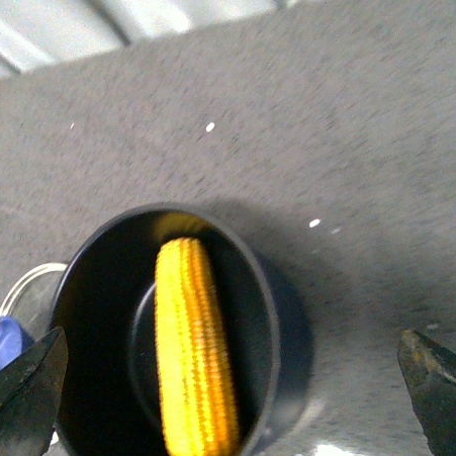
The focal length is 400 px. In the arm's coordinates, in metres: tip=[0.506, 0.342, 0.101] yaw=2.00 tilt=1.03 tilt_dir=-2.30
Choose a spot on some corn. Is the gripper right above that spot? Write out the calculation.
Corn: at (195, 379)
Going straight down, the gripper lands at: (366, 380)
Offset right in the picture ≈ -0.093 m
Offset up in the picture ≈ -0.001 m
Picture right, in the arm's axes = (cos(yaw), sin(yaw)) = (cos(2.00), sin(2.00)) = (-0.416, 0.909)
Picture up, in the arm's axes = (-sin(yaw), cos(yaw)) = (-0.909, -0.416)
Move = offset right × picture right + offset up × picture up = -0.093 × (-0.416, 0.909) + (-0.001) × (-0.909, -0.416) = (0.040, -0.084) m
New position = tip + move = (0.506, 0.342) + (0.040, -0.084) = (0.546, 0.258) m
Distance to move = √(0.040² + (-0.084)²) = 0.093 m
Lined up (within 0.02 m)? 0.093 ≥ 0.02, so no
